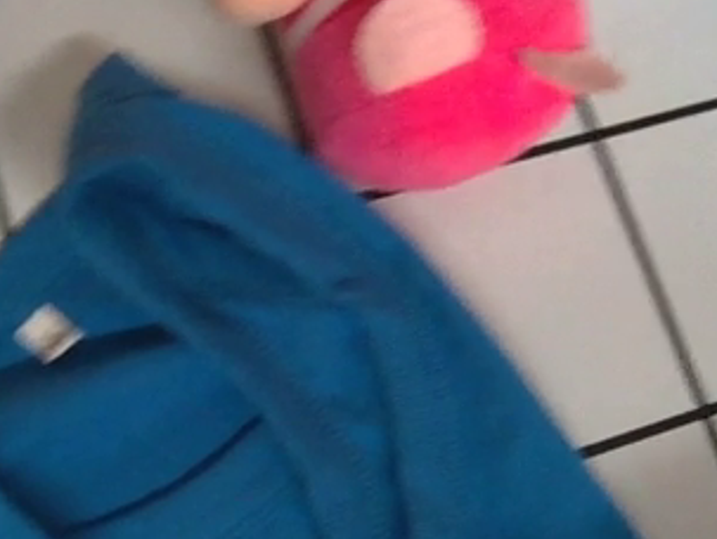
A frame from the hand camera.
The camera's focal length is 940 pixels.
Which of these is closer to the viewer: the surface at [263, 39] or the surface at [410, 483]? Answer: surface at [410, 483]
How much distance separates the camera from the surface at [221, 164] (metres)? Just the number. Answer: 0.279
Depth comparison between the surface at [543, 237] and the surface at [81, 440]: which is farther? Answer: surface at [543, 237]
